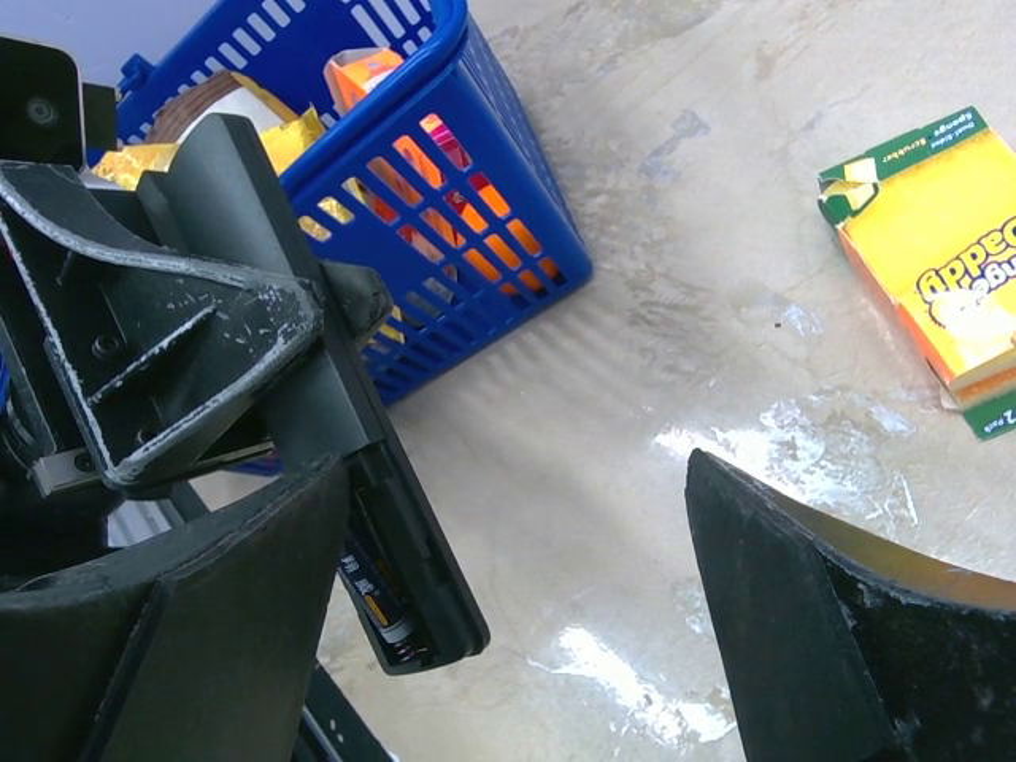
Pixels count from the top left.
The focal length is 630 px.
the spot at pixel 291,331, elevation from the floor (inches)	10
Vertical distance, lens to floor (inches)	13
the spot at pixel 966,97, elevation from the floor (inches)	0
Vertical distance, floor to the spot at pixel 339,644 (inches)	0
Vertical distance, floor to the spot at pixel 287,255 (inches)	10
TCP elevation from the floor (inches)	8
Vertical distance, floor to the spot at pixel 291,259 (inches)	10
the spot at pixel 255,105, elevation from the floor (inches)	6
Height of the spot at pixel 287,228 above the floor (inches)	10
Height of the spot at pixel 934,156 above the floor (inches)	2
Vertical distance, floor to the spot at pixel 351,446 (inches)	9
